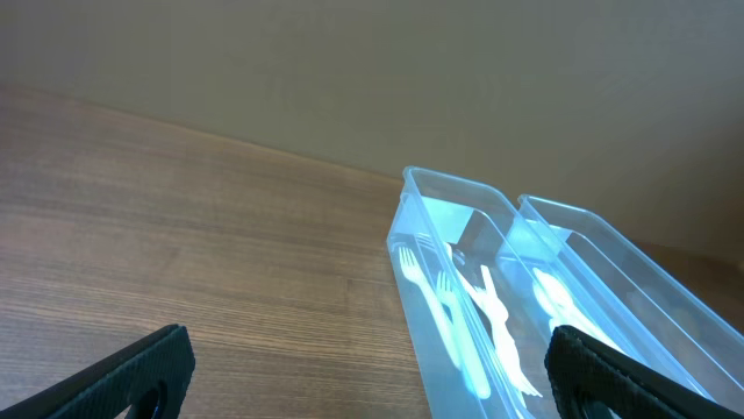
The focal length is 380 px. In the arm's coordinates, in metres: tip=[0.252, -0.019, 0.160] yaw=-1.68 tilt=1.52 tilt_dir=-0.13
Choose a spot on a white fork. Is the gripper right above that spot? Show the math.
White fork: pixel (412, 269)
Spot straight below the gripper: below the image
Offset right in the image ≈ 0.086 m
Offset up in the image ≈ 0.234 m
Image right, in the arm's axes = (cos(yaw), sin(yaw)) = (cos(-1.68), sin(-1.68)) = (-0.109, -0.994)
Image up, in the arm's axes = (-sin(yaw), cos(yaw)) = (0.994, -0.109)
Move = offset right · image right + offset up · image up = 0.086 · (-0.109, -0.994) + 0.234 · (0.994, -0.109) = (0.223, -0.111) m
Target = tip + move = (0.252, -0.019) + (0.223, -0.111) = (0.475, -0.130) m
Length of the move = √(0.223² + (-0.111)²) = 0.249 m
Lined up (within 0.02 m)? 0.249 ≥ 0.02, so no
